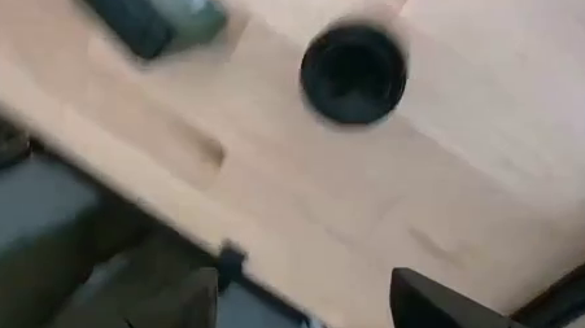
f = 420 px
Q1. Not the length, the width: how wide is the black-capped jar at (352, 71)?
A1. Approximately 42 mm.

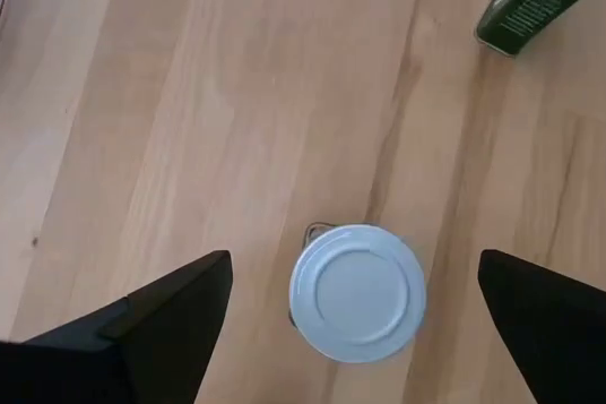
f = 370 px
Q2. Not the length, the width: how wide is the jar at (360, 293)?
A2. Approximately 44 mm.

